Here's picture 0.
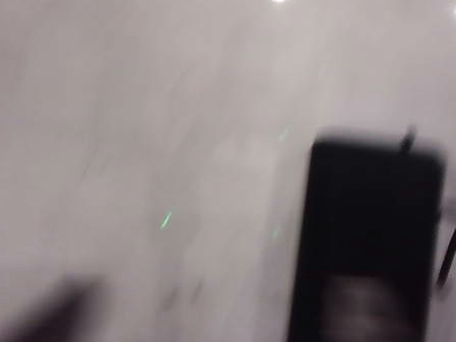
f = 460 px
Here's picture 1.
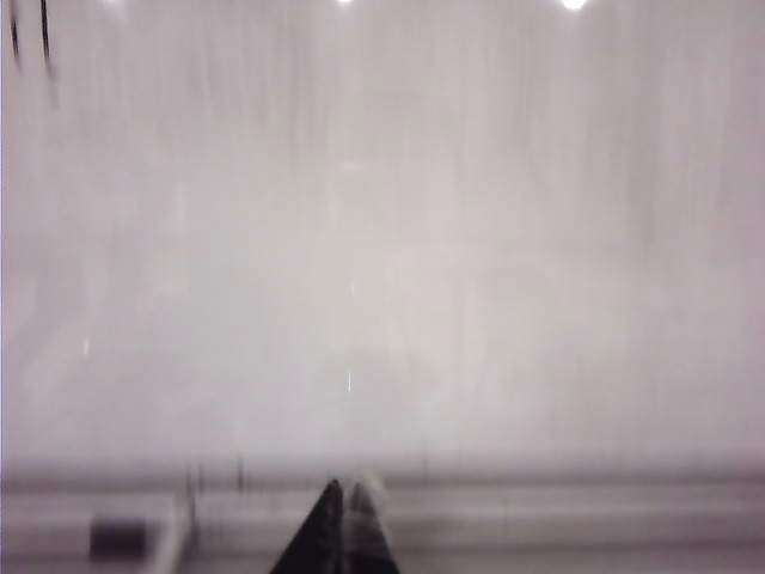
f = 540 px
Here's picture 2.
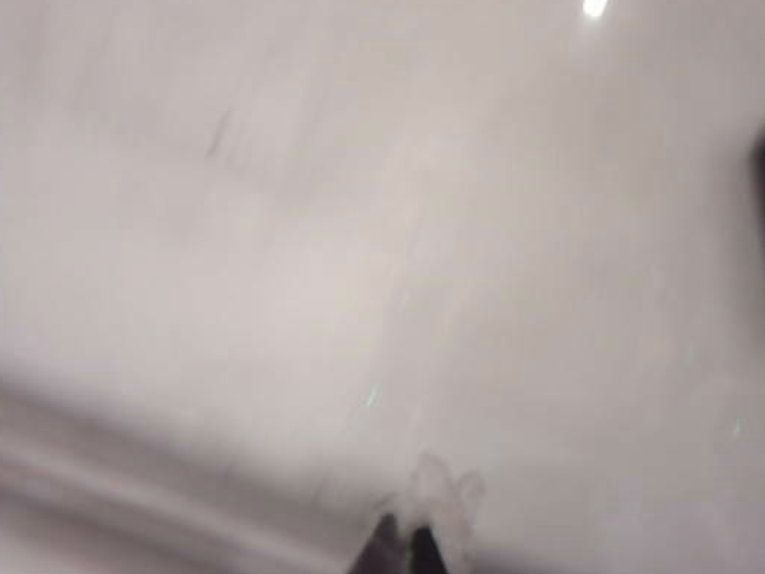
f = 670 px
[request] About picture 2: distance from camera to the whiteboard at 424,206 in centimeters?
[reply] 36.8 cm
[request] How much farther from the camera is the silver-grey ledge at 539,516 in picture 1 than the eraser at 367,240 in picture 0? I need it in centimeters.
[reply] 20.9 cm
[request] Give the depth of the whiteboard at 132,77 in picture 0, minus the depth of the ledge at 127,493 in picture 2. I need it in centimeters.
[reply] -14.8 cm
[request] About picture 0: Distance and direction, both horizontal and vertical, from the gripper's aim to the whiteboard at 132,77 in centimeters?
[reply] 5.5 cm to the left, 0.6 cm up
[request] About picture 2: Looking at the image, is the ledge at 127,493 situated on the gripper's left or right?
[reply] Left
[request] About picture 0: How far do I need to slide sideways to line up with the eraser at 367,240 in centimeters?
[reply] 5.0 cm to the right
